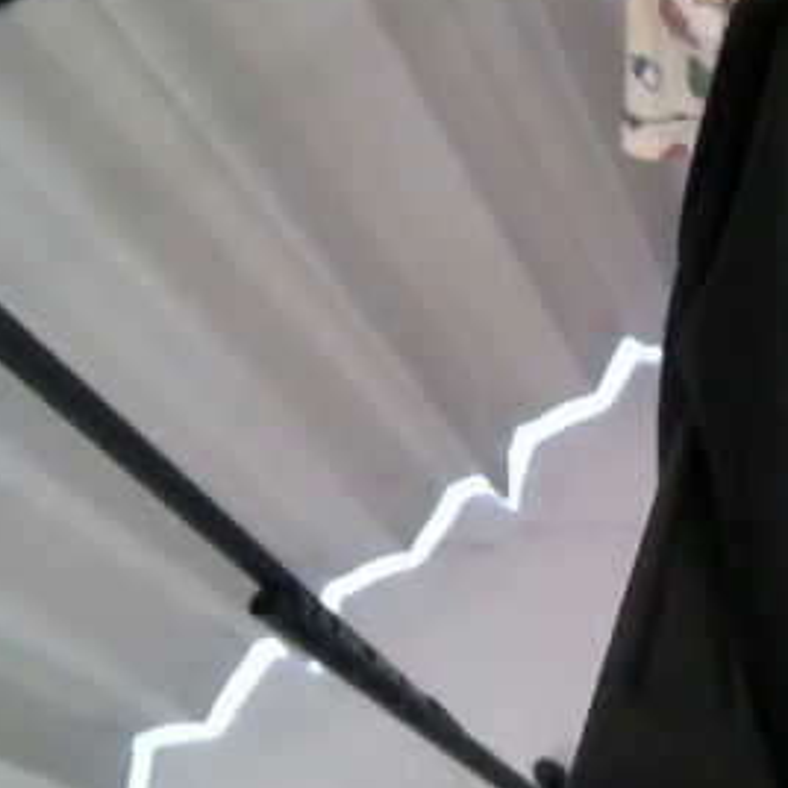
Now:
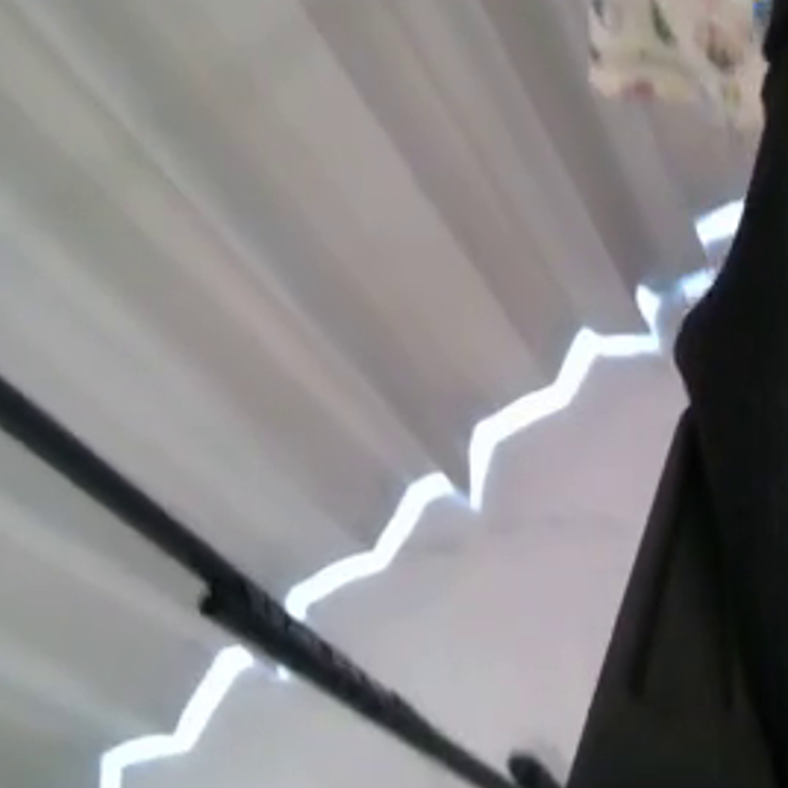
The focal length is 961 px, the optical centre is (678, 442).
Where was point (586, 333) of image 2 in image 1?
[629, 341]
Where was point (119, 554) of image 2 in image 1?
[162, 540]
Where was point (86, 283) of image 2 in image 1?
[147, 274]
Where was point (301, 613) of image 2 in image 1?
[338, 609]
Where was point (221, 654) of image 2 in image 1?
[256, 644]
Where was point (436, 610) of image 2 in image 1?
[469, 611]
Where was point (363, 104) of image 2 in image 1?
[424, 108]
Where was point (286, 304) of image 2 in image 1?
[338, 302]
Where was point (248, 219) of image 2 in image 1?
[306, 216]
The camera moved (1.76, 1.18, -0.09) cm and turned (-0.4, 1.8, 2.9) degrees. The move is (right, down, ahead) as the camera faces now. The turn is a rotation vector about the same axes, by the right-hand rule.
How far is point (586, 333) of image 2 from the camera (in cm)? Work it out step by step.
Match in image 1: (629, 341)
Lens distortion: small
Corrected for the turn = (629, 341) rotated by (0.4, -1.8, -2.9) degrees = (593, 337)
Shift in x = 593 - 586 = 7 px, too small to triangulate
Estimated depth: about 176.3 cm
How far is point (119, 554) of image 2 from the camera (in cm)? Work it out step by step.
Match in image 1: (162, 540)
Lens distortion: too large to triangulate
Estimated depth: about 133.3 cm
